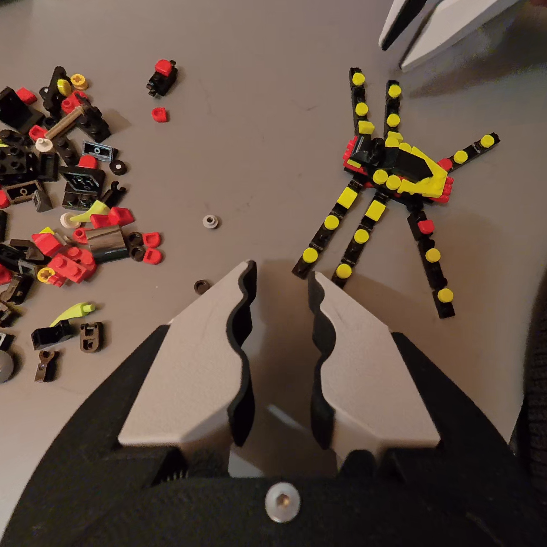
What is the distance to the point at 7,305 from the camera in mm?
145

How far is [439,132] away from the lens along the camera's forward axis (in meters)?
0.209

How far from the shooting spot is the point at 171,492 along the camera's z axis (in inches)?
1.92

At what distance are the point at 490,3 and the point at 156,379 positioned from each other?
221 mm

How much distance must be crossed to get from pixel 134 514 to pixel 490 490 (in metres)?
0.063

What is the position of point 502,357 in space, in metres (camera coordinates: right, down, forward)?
(0.131, 0.049, 0.161)

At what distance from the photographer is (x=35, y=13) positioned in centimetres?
20.3

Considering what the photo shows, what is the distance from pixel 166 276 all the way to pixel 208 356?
86 mm

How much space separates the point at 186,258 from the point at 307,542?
0.458 feet

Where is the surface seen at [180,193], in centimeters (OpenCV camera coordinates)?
(-5.2, -4.3, 17.4)

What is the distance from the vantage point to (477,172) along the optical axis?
20.1 centimetres

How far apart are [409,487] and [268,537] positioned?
27 mm

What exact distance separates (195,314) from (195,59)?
183mm

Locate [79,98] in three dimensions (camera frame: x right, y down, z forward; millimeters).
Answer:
(-99, -88, 168)

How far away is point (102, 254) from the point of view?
0.153 meters

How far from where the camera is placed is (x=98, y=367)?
140 millimetres

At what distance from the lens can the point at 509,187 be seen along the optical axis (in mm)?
200

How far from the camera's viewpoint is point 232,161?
18.5cm
